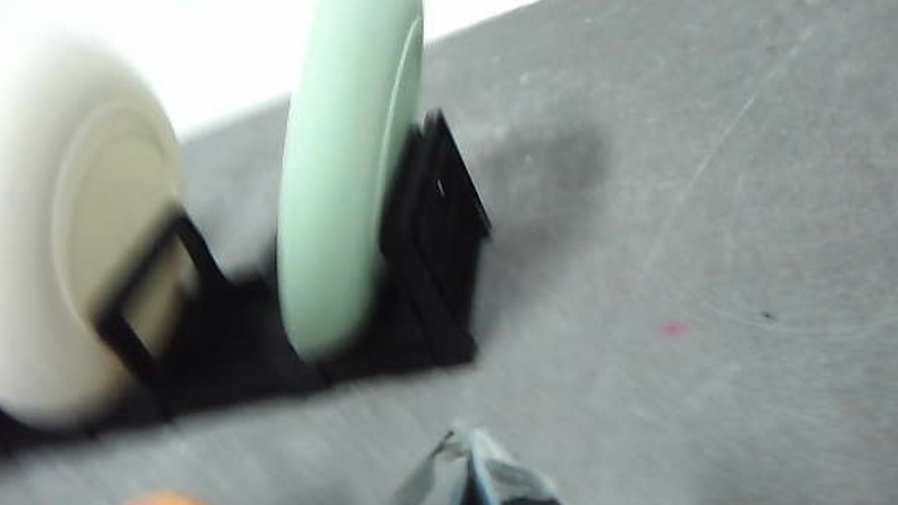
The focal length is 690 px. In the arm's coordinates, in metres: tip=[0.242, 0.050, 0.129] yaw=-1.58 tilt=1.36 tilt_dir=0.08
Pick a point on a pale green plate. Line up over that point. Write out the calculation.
Pale green plate: at (344, 148)
Where the gripper would land: below the image
Gap right in the image: about -0.038 m
Gap up in the image: about 0.134 m
Image right, in the arm's axes = (cos(yaw), sin(yaw)) = (cos(-1.58), sin(-1.58)) = (-0.009, -1.000)
Image up, in the arm's axes = (-sin(yaw), cos(yaw)) = (1.000, -0.009)
Move = gap right * image right + gap up * image up = -0.038 * (-0.009, -1.000) + 0.134 * (1.000, -0.009) = (0.134, 0.037) m
Target = tip + move = (0.242, 0.050) + (0.134, 0.037) = (0.376, 0.087) m
Distance to move = sqrt(0.134^2 + 0.037^2) = 0.139 m
Lined up before the move (within 0.02 m)? 0.139 >= 0.02, so no
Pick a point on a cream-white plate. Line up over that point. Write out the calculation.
Cream-white plate: at (60, 240)
Where the gripper would land: below the image
Gap right in the image: about -0.193 m
Gap up in the image: about 0.180 m
Image right, in the arm's axes = (cos(yaw), sin(yaw)) = (cos(-1.58), sin(-1.58)) = (-0.009, -1.000)
Image up, in the arm's axes = (-sin(yaw), cos(yaw)) = (1.000, -0.009)
Move = gap right * image right + gap up * image up = -0.193 * (-0.009, -1.000) + 0.180 * (1.000, -0.009) = (0.182, 0.191) m
Target = tip + move = (0.242, 0.050) + (0.182, 0.191) = (0.424, 0.241) m
Distance to move = sqrt(0.182^2 + 0.191^2) = 0.264 m
Lined up before the move (within 0.02 m)? 0.264 >= 0.02, so no
